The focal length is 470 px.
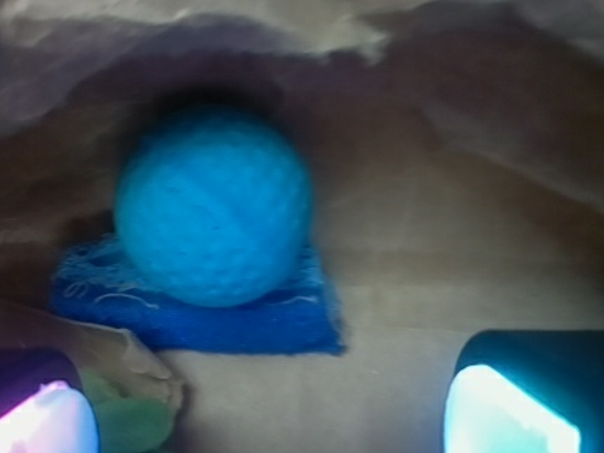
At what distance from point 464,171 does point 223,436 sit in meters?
0.09

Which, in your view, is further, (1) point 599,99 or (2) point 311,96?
(2) point 311,96

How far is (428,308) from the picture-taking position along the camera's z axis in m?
0.13

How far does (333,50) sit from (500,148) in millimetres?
47

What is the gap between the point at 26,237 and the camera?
13.0 cm

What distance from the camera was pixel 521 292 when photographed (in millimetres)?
130

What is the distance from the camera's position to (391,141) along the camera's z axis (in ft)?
0.36

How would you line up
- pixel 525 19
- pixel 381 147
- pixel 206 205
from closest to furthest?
1. pixel 525 19
2. pixel 206 205
3. pixel 381 147

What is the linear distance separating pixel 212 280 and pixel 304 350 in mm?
51

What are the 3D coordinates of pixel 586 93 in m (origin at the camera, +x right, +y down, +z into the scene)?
(0.044, -0.020, 0.073)

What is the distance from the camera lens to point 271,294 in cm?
10.6

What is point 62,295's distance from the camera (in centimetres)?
10.9

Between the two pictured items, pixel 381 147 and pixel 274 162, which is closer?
pixel 274 162

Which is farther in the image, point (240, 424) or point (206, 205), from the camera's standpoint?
point (240, 424)

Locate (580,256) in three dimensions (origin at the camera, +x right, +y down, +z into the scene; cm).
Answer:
(7.4, 0.8, 12.8)

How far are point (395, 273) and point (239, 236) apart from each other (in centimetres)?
6.5

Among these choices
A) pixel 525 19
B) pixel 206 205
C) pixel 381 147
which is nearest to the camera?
pixel 525 19

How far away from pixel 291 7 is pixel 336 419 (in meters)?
0.10

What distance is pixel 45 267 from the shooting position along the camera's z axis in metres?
0.13

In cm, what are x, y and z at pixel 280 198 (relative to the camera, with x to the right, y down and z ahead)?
(-0.4, -0.5, 8.5)

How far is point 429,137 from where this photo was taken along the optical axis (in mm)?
106

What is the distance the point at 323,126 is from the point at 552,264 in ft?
0.24

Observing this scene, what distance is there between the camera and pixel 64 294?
10.9 centimetres
